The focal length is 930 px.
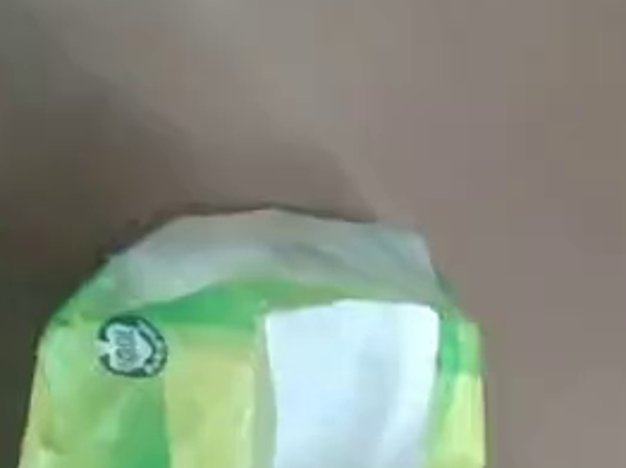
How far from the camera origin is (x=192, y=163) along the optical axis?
0.777 feet

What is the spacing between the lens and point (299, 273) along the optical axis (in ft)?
0.66

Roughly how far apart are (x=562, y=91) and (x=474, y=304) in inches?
2.52

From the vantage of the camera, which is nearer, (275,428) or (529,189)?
(275,428)

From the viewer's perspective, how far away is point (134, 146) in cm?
23.3

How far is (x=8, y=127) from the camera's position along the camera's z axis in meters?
0.23

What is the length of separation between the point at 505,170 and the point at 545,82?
0.087 feet

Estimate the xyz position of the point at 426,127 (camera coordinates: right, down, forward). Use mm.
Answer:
(31, -28, 247)

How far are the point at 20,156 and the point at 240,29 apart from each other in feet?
0.20

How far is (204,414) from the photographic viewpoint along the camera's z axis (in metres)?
0.20

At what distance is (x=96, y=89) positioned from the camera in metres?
0.23

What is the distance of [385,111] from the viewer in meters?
0.24

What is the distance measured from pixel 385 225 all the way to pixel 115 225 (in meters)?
0.07

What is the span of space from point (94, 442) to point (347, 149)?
0.10m

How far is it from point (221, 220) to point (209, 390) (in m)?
0.05

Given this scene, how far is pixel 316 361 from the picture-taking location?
0.18 meters

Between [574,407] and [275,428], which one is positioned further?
[574,407]

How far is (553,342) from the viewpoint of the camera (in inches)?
10.53

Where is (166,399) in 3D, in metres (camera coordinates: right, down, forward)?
(-0.032, 0.036, 0.204)

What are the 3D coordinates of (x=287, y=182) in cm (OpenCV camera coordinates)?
(-0.6, -1.3, 24.3)
